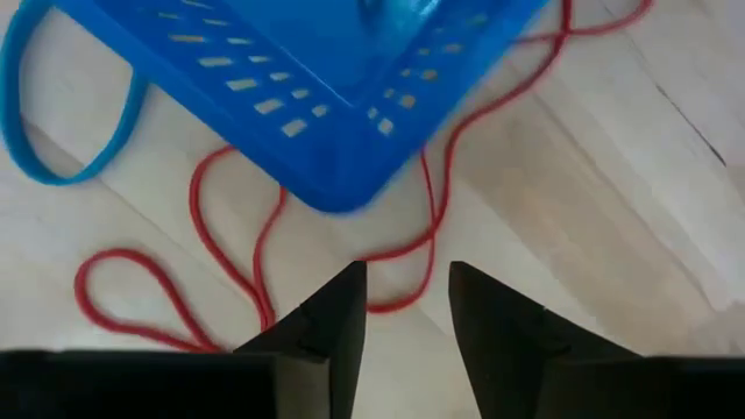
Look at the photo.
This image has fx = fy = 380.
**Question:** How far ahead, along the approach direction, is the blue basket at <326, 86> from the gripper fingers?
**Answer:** 2.6 cm

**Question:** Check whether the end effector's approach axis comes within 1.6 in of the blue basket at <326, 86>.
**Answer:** Nope

